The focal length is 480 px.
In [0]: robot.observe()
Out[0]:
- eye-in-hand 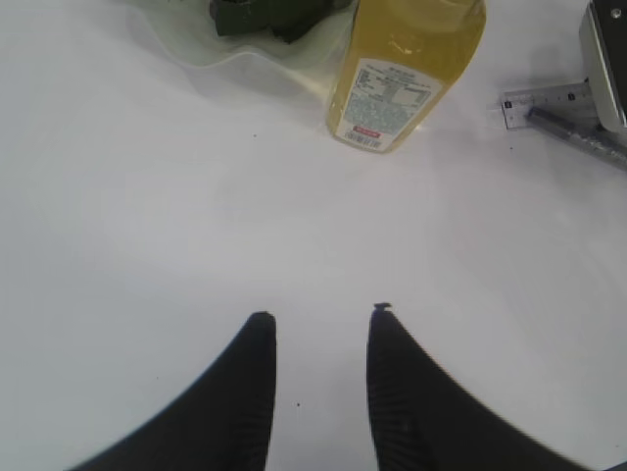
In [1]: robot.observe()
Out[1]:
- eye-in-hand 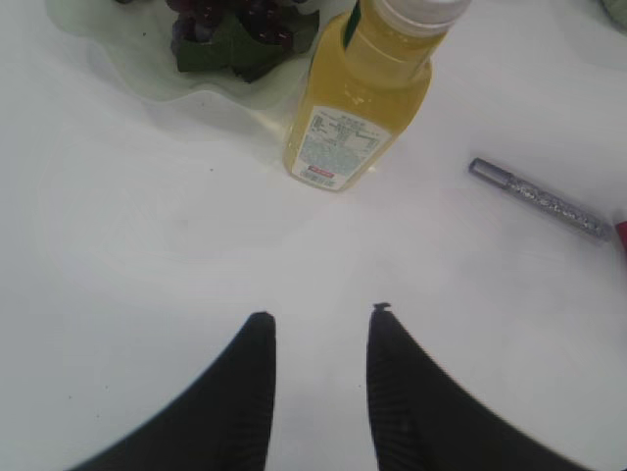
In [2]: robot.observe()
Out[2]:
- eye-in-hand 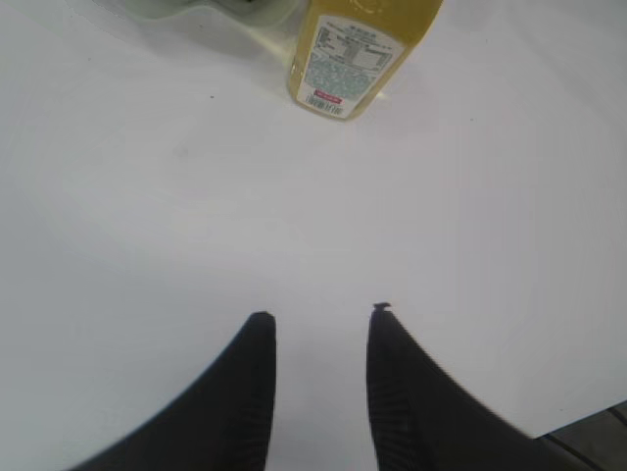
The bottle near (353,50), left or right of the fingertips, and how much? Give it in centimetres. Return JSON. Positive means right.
{"right_cm": 1.6}
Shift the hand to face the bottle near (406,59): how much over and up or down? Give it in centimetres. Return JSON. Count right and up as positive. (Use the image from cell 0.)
{"right_cm": 4.0, "up_cm": 6.2}
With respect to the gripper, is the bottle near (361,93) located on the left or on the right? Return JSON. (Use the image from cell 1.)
{"answer": "right"}
